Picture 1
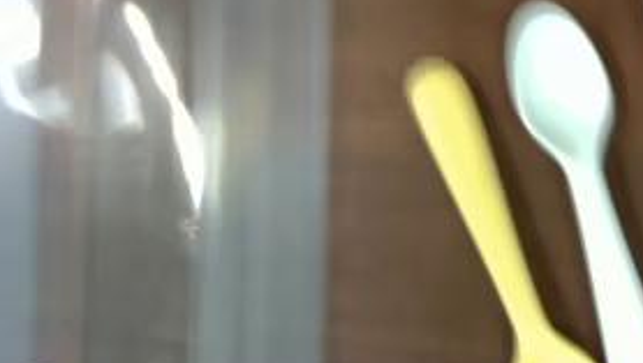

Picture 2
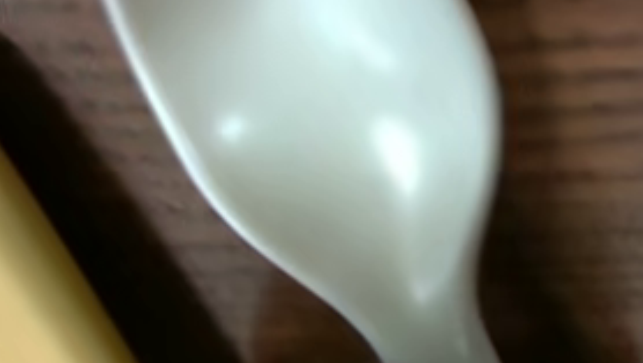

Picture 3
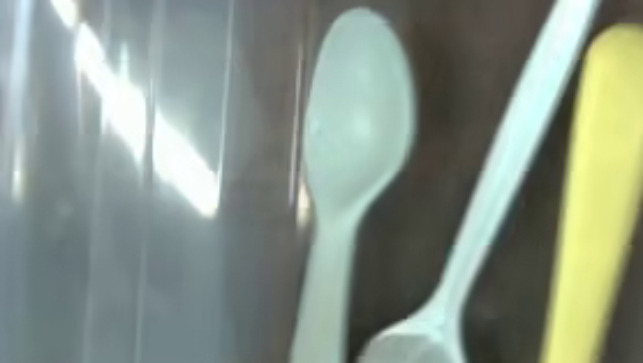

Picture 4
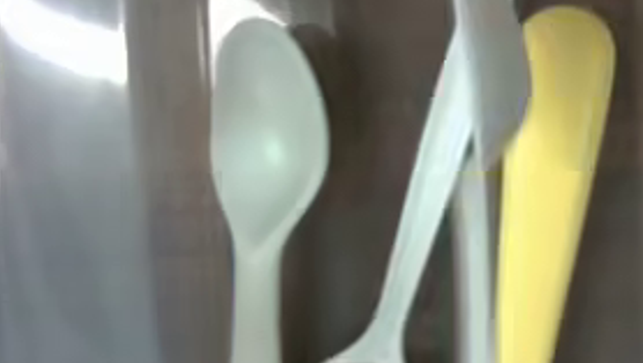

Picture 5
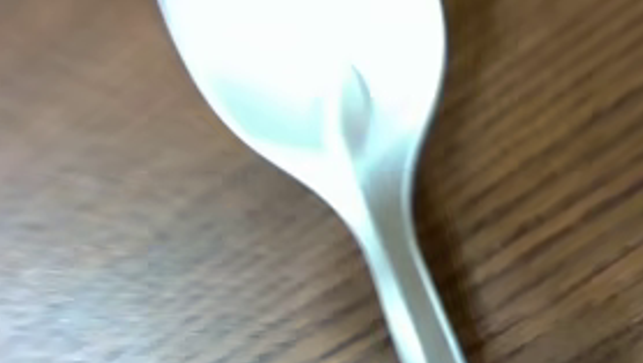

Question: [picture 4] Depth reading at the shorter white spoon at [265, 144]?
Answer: I'd say 0.188 m.

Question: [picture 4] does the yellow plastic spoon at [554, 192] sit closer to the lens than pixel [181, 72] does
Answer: Yes.

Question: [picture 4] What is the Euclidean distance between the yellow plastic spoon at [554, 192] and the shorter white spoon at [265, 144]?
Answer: Straight line: 0.071 m.

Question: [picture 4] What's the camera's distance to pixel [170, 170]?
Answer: Its depth is about 0.212 m.

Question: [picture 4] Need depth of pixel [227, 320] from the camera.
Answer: Pixel [227, 320] sits about 0.209 m away.

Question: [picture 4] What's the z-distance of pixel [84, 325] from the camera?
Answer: About 0.230 m from the camera.

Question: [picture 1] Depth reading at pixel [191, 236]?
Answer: Approximately 0.317 m.

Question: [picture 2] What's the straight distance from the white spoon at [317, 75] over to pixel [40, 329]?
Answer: Somewhere around 0.048 m.

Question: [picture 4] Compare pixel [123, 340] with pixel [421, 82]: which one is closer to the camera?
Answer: I'd say pixel [421, 82].

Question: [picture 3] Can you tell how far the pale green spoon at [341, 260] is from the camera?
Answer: About 0.215 m.

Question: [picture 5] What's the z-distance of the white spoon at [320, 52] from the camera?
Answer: Somewhere near 0.111 m.

